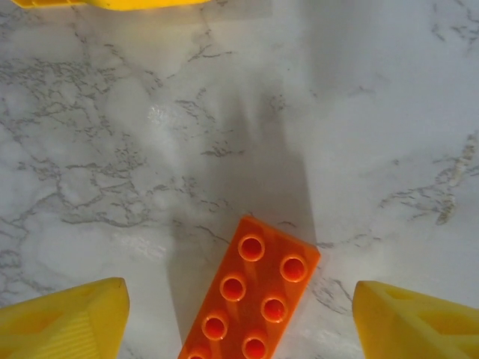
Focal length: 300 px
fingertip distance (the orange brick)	1.4 cm
